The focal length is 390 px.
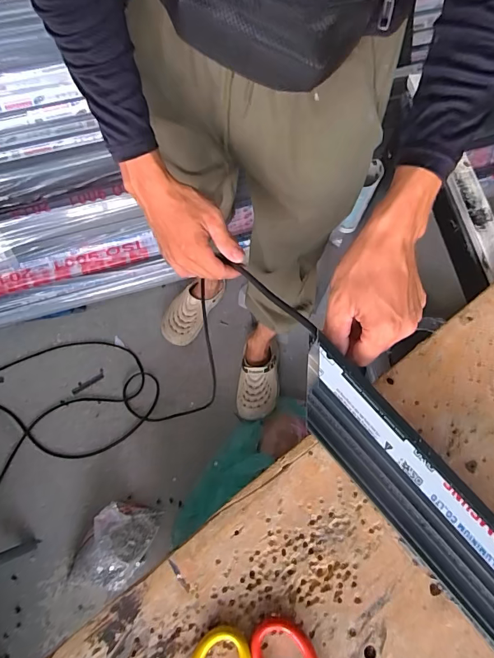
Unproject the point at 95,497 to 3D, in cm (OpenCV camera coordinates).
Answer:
(-40.8, 45.5, 105.4)

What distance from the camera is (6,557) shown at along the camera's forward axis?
95.1 cm

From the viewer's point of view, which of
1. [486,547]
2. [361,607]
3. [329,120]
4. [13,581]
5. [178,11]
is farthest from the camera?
[13,581]

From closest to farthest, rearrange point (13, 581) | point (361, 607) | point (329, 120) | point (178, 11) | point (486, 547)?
point (486, 547), point (361, 607), point (178, 11), point (329, 120), point (13, 581)

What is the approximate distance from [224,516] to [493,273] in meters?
0.406

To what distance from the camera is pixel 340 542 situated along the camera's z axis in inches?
13.38

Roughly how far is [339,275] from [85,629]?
36.7 centimetres

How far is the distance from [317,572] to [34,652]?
0.985 metres

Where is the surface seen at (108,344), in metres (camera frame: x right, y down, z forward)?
(-0.430, 0.050, 1.213)

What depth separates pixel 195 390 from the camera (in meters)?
1.176

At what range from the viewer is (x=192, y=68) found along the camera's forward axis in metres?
0.507

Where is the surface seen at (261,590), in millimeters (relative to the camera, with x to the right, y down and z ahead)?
(12, 220, 328)

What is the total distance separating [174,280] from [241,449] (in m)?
0.580

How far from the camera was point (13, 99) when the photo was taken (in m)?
0.959

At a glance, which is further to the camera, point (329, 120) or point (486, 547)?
point (329, 120)

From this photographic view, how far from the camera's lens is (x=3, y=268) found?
1.019 m

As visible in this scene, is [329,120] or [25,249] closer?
[329,120]

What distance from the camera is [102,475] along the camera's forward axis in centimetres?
108.1

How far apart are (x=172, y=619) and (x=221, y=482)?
718 millimetres

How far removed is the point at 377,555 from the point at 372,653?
0.069 metres

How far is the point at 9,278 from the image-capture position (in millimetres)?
1035

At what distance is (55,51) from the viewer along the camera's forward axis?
37.37 inches

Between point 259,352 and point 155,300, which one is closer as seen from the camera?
point 259,352
